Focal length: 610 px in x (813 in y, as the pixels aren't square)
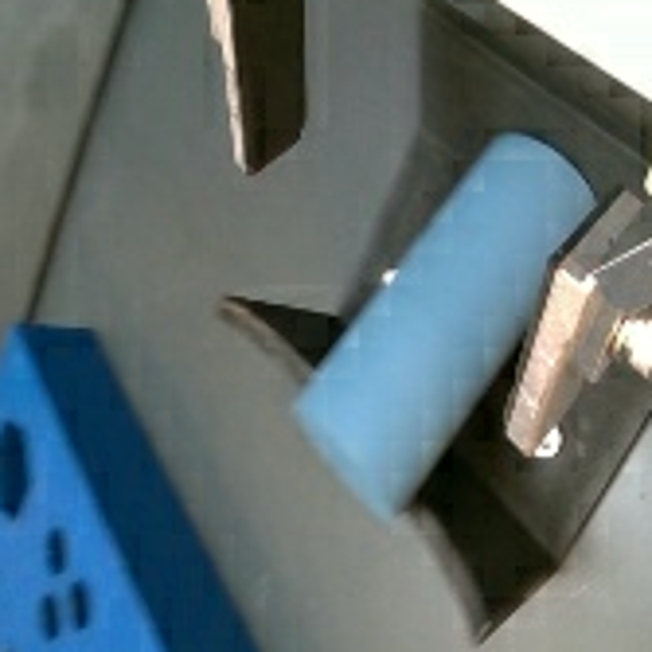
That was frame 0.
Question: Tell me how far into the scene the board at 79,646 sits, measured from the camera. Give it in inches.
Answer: Around 11.7 inches

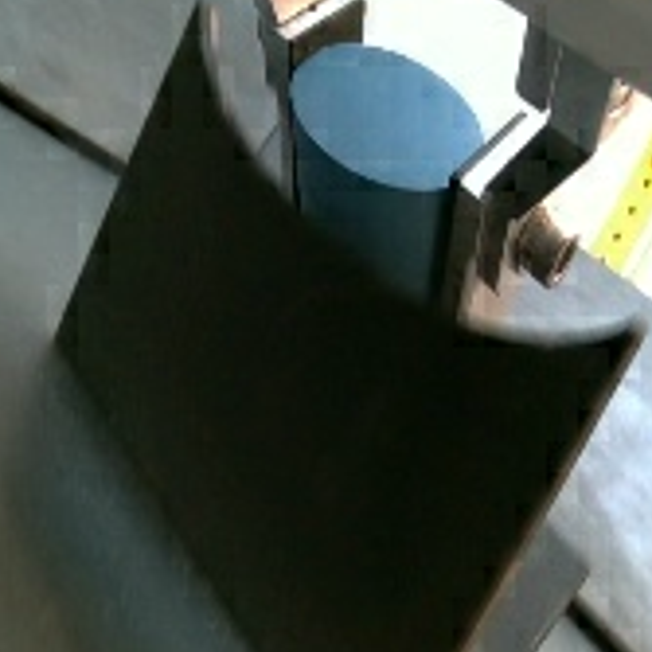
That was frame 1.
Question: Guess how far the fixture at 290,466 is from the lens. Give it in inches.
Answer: Around 4.7 inches

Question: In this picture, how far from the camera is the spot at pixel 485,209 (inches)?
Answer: Around 4.2 inches

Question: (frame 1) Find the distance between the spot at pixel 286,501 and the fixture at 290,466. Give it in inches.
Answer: Around 0.2 inches

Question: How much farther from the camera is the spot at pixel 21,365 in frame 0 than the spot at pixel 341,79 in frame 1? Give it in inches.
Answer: 8.2 inches

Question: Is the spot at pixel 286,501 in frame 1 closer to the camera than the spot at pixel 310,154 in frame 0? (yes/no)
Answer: Yes

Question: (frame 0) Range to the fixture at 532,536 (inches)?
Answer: Around 8.4 inches

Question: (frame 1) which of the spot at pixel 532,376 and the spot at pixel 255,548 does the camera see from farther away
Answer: The spot at pixel 255,548

